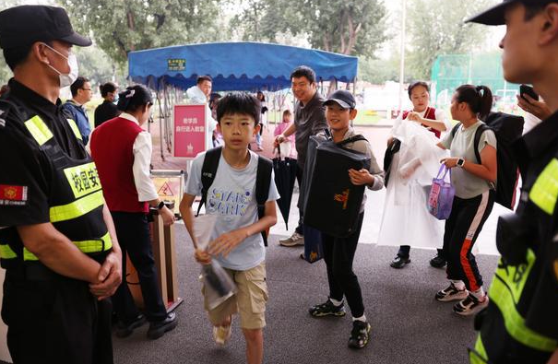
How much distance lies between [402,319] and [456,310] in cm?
47

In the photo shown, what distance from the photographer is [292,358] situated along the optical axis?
261 cm

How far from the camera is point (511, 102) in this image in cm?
1623

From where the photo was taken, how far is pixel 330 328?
9.70 ft

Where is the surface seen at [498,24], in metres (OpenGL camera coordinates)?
(0.58, 0.42, -1.03)

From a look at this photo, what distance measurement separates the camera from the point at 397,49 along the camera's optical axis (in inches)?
1480

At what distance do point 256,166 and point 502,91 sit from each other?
1789 cm

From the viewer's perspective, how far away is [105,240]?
157 centimetres

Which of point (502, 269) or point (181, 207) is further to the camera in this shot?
point (181, 207)

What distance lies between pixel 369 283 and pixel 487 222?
107 inches

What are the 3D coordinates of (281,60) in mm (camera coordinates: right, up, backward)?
(51, 2288, -7323)

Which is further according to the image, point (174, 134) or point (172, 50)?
point (172, 50)

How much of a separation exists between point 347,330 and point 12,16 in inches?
107

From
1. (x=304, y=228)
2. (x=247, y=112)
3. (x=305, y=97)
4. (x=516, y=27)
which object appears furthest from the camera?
(x=305, y=97)

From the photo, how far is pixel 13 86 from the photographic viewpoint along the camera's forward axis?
4.66 feet

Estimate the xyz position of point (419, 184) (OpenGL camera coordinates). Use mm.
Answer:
(1340, -26, -3749)

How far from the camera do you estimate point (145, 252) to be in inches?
109

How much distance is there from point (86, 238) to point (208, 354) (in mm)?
1527

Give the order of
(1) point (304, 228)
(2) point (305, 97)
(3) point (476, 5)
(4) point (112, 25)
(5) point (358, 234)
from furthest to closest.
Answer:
(3) point (476, 5)
(4) point (112, 25)
(2) point (305, 97)
(1) point (304, 228)
(5) point (358, 234)

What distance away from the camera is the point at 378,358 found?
2.60 metres

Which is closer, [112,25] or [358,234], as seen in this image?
[358,234]

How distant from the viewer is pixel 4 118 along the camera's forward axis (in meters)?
1.27

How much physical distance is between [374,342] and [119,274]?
1.93 meters
